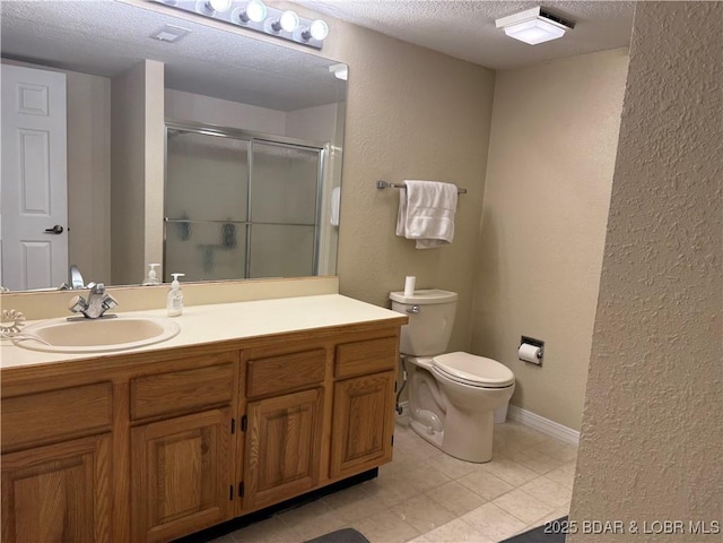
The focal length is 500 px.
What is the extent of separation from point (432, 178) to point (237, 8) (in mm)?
1386

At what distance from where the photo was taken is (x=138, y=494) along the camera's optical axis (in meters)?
1.59

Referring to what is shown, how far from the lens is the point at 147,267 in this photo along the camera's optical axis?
6.79 ft

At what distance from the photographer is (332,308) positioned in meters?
2.28

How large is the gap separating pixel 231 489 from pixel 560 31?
239 centimetres

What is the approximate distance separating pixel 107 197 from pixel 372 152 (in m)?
1.32

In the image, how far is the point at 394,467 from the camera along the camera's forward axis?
2.50 m

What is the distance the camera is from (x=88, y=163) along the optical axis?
6.27ft

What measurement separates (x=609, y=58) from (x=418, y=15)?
1.08 meters

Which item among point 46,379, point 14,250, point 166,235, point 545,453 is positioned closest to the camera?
point 46,379

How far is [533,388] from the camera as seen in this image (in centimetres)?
306

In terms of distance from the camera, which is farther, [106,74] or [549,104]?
[549,104]

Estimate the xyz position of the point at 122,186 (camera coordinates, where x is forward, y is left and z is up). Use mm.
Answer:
(1986, 952, 340)

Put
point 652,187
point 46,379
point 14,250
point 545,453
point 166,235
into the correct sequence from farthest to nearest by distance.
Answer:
point 545,453, point 166,235, point 14,250, point 46,379, point 652,187

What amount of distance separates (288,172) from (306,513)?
1541 mm

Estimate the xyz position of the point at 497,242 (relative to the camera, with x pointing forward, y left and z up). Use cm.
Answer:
(321, -88, 19)

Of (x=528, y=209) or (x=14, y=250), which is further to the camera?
(x=528, y=209)

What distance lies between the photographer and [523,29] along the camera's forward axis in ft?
7.51

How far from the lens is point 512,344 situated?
3172 millimetres

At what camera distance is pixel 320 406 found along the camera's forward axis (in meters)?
1.99

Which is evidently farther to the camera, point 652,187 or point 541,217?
point 541,217

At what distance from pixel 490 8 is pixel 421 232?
45.0 inches

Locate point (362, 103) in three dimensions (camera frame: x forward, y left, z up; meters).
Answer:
(2.59, 0.00, 0.87)
